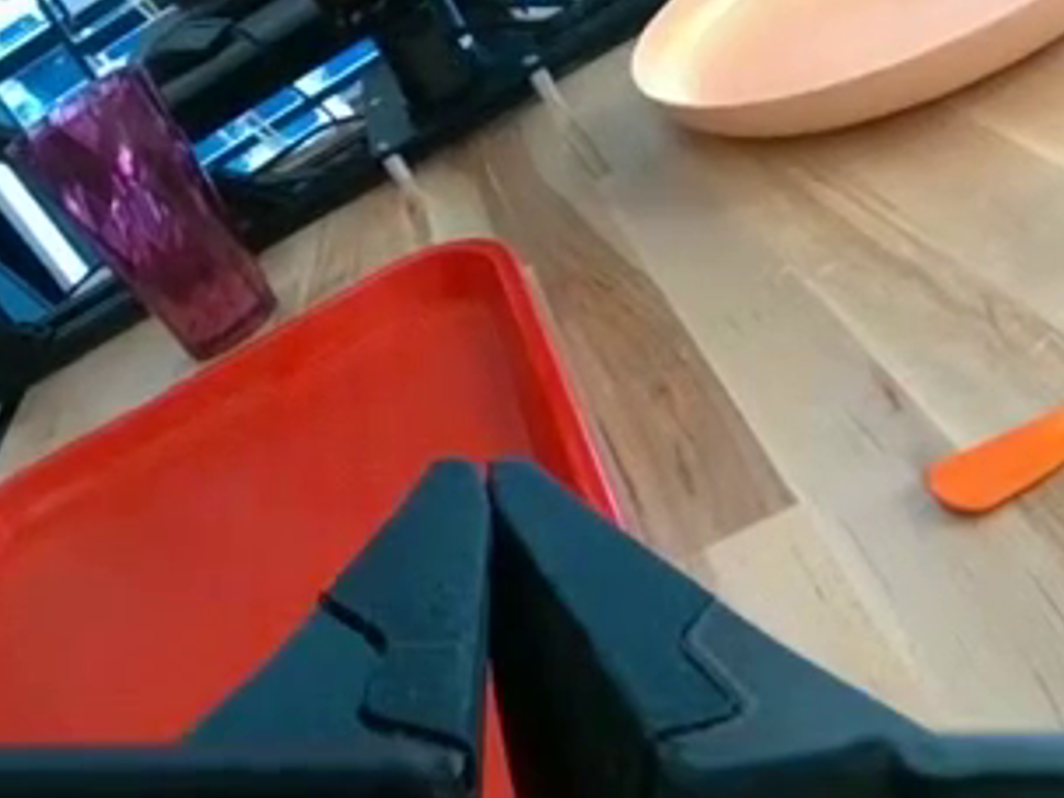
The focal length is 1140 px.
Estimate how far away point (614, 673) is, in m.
0.067
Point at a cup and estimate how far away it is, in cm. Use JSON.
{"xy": [103, 152], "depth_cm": 60.2}
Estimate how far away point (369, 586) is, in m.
0.078
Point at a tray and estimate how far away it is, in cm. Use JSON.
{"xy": [110, 589], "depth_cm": 50.2}
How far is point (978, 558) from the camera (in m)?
0.280
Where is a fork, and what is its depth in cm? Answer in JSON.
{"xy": [988, 470], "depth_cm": 29.6}
